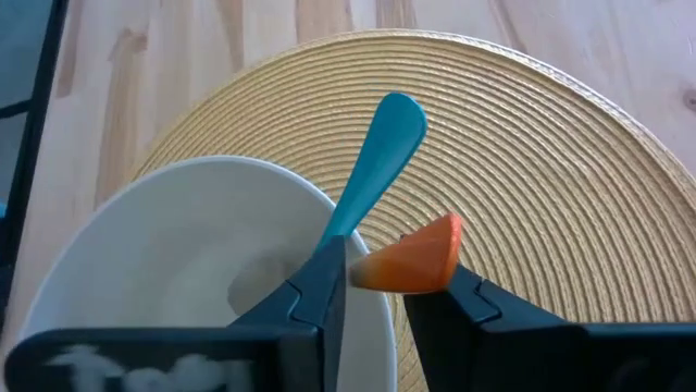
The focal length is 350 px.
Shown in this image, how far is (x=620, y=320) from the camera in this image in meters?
0.16

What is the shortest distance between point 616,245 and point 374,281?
0.484 ft

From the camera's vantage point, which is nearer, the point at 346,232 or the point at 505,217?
the point at 346,232

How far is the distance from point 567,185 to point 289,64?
19.2 centimetres

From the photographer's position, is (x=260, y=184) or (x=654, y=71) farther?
(x=654, y=71)

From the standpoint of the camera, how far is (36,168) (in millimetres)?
286

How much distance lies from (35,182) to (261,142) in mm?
199

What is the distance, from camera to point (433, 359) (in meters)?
0.08

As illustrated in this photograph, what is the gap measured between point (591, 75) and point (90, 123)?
1.188 feet

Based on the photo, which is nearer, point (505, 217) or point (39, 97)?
point (505, 217)

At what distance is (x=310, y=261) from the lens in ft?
0.28

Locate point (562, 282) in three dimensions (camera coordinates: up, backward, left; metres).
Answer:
(-0.044, -0.172, -0.106)

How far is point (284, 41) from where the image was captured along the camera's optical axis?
0.27 m

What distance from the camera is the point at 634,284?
0.538 ft

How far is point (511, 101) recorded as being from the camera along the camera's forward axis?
0.677ft

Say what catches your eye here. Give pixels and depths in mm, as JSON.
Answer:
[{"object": "blue utensil", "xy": [374, 163], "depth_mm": 117}]

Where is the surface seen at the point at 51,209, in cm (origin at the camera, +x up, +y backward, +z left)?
(-1.2, -26.8, 22.5)

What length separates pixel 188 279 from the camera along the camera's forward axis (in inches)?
8.17
